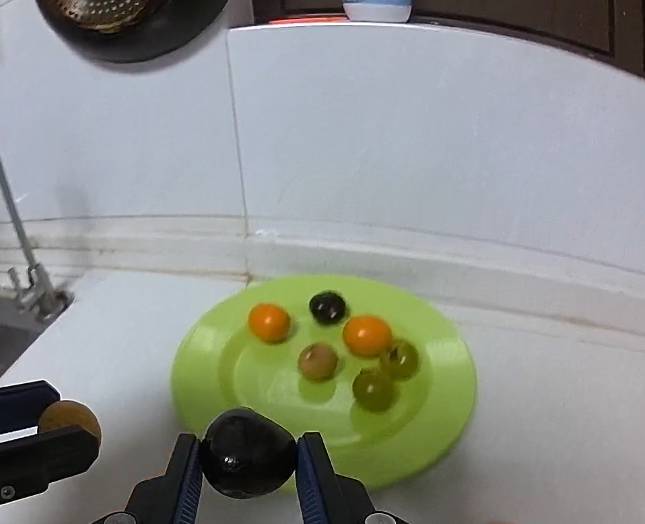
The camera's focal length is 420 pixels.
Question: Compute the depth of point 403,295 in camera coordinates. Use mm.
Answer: Approximately 355 mm.

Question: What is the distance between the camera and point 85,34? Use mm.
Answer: Approximately 292 mm.

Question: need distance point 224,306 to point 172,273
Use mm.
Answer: Approximately 123 mm.

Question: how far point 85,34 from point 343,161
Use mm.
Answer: Approximately 262 mm.

